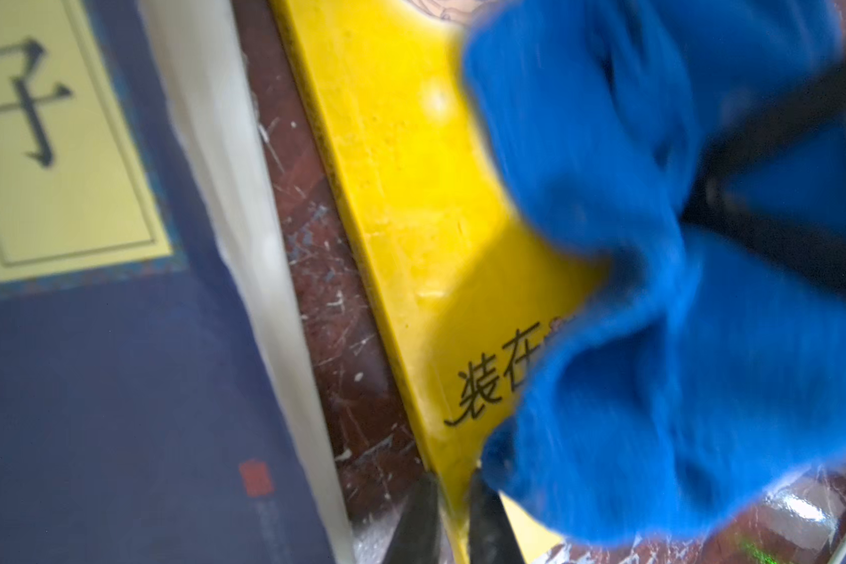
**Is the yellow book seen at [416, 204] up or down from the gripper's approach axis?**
up

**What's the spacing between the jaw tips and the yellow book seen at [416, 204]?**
7.3cm

